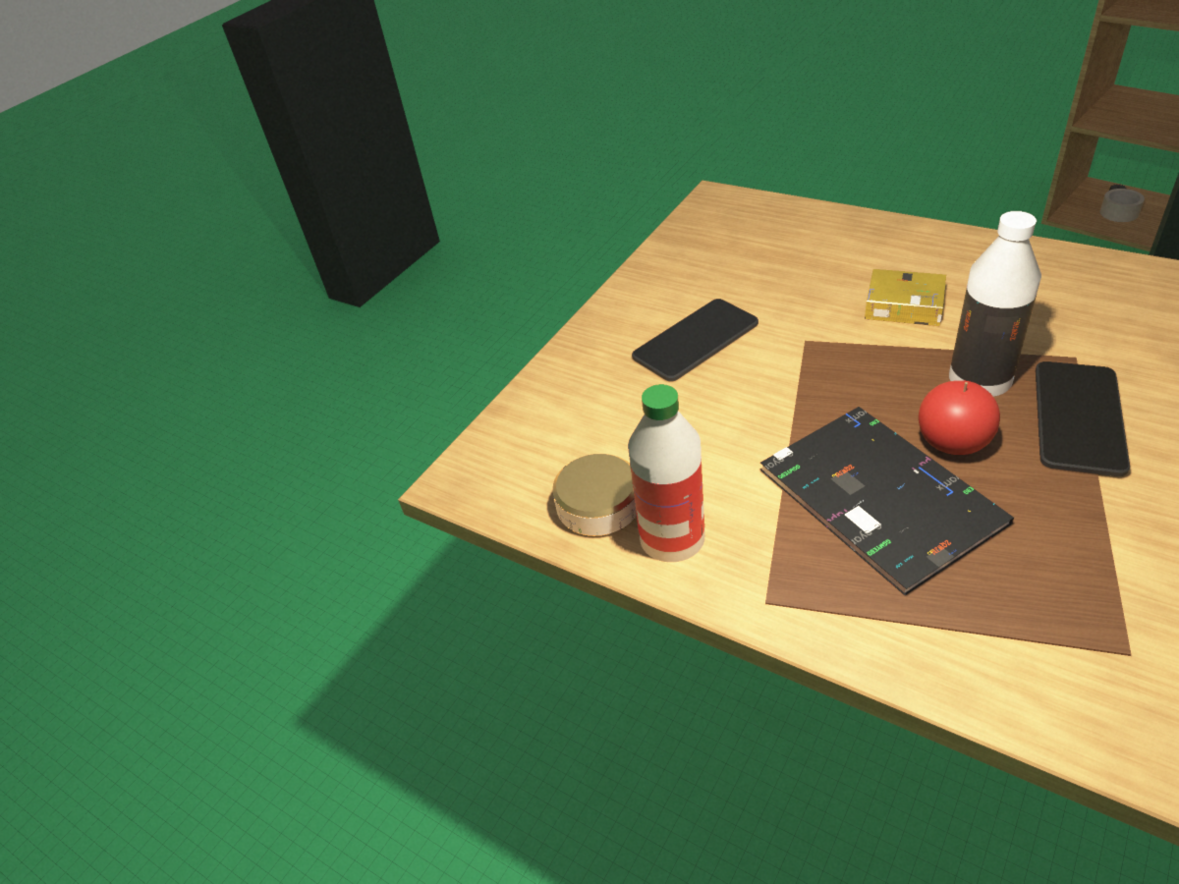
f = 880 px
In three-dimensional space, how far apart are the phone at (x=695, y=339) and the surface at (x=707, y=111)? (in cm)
247.6
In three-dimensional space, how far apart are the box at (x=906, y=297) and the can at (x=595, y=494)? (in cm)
45.5
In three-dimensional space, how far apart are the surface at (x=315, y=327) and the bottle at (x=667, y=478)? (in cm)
201.5
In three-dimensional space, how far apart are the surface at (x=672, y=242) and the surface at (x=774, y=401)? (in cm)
35.6
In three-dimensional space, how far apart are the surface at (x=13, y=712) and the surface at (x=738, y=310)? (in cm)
159.1
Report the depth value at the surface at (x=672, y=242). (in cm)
121.3
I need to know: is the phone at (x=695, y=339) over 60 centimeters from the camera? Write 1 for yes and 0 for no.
1
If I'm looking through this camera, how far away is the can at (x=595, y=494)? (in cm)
84.1
